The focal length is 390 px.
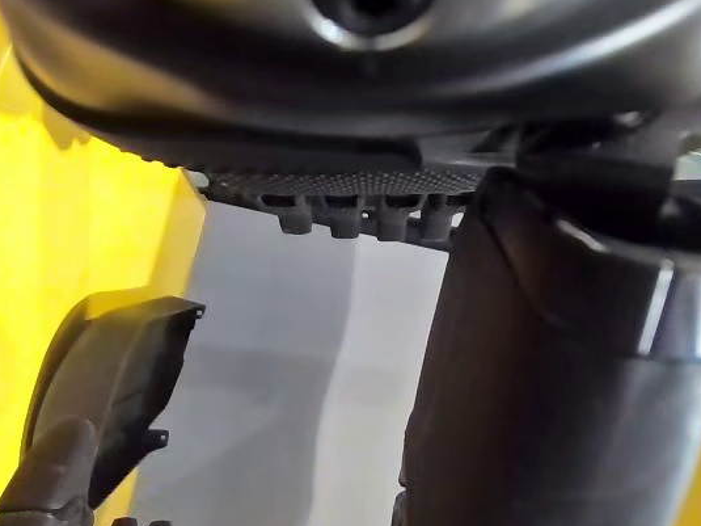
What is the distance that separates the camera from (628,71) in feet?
0.138

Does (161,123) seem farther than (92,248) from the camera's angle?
No

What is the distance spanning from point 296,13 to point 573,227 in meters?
0.038

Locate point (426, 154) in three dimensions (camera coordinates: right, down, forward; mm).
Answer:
(11, -16, 58)

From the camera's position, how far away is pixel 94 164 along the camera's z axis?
27.4 cm

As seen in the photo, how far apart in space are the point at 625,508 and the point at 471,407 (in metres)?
0.021

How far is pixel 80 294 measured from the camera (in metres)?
0.282

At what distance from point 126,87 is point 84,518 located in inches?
5.04

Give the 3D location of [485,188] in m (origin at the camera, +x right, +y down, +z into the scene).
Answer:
(0.020, -0.011, 0.058)

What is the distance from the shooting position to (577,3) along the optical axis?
39 mm

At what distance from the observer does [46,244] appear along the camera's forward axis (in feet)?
0.747

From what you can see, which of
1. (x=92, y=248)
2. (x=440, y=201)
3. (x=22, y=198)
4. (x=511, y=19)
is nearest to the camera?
(x=511, y=19)

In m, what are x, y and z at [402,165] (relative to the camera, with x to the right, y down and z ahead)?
(0.008, -0.015, 0.062)

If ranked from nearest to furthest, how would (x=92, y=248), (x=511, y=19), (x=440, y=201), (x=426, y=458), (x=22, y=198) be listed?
(x=511, y=19), (x=426, y=458), (x=440, y=201), (x=22, y=198), (x=92, y=248)

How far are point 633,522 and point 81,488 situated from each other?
13.9cm

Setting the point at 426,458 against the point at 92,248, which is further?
the point at 92,248

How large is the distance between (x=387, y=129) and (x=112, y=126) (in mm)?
40

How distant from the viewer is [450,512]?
0.060 metres

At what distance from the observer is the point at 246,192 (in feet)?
0.295

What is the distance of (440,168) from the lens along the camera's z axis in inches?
2.41

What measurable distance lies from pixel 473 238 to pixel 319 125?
0.027 m

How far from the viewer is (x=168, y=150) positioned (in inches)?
2.54

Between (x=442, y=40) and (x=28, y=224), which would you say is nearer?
(x=442, y=40)
